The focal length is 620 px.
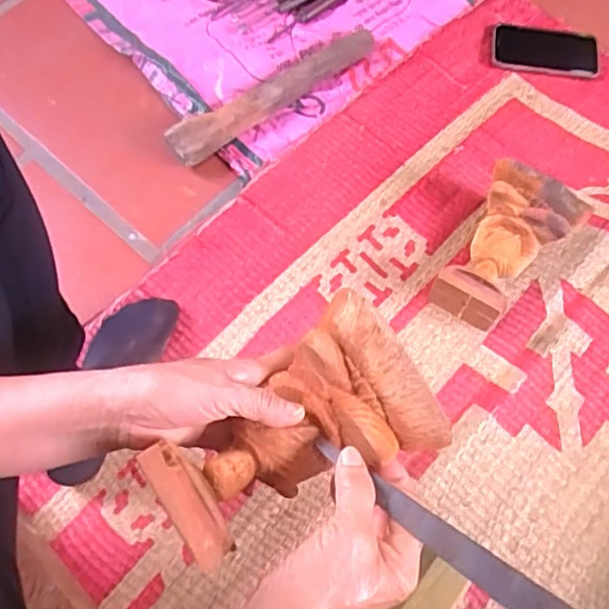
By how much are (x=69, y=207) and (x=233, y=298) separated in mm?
246

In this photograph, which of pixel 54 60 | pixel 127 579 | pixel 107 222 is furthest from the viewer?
pixel 54 60

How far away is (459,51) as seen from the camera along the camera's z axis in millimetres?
843

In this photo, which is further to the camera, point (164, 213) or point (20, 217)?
point (164, 213)

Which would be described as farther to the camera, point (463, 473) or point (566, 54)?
point (566, 54)

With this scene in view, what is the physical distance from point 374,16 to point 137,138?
383 mm

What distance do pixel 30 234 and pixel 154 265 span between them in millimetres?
290

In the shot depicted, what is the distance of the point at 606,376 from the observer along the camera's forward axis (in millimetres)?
703

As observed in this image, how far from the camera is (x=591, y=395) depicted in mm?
697

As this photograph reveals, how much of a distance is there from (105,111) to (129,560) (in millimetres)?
558

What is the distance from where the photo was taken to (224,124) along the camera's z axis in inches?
30.88

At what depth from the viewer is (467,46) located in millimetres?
845

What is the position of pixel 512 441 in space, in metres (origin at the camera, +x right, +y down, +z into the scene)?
(0.223, 0.146, 0.681)

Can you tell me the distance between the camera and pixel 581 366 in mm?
708

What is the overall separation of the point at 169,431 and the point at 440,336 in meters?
0.396

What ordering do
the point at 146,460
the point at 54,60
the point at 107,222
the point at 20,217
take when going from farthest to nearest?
the point at 54,60 → the point at 107,222 → the point at 20,217 → the point at 146,460

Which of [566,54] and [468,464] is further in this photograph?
[566,54]

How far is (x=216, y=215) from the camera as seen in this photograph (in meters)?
0.774

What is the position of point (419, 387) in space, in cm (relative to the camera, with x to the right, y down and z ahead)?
(7.4, 5.3, 40.4)

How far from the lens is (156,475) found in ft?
1.237

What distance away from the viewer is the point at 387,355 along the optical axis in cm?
40.3

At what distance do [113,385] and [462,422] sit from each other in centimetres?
41.6

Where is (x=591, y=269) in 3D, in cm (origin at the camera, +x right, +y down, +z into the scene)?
(34.3, -4.2, 74.1)
